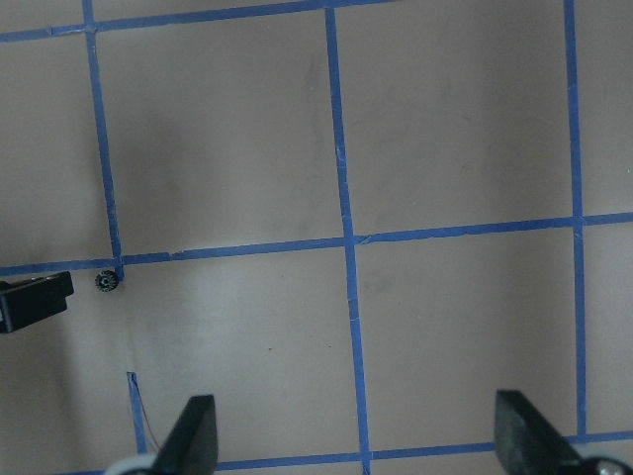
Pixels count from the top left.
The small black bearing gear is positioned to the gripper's left.
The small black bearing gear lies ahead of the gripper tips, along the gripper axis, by 0.325 m.
